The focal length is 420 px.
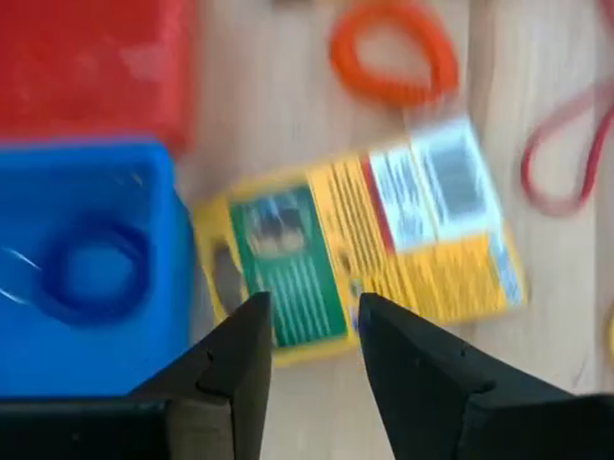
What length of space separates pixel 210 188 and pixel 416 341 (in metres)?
0.12

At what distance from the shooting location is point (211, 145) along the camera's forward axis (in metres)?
0.18

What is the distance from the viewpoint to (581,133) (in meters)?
0.17

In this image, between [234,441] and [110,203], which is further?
[110,203]

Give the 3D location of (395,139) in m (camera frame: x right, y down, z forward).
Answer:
(0.036, -0.036, 0.171)

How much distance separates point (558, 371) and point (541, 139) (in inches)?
3.43

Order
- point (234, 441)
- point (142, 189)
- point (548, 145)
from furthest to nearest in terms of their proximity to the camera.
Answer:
point (548, 145) → point (142, 189) → point (234, 441)

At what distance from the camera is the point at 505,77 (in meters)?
0.17

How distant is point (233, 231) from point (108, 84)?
9.4 centimetres

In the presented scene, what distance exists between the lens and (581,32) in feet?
0.56

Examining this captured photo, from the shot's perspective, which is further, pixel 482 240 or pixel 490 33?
pixel 490 33

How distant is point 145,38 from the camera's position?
0.18 metres

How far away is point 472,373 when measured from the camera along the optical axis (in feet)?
0.22

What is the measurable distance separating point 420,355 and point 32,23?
224mm

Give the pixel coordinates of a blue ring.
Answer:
(91, 267)

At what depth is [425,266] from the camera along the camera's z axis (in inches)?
5.97

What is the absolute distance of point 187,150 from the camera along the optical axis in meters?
0.18

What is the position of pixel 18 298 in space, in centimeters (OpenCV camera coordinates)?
(-12.7, 3.0, 17.2)
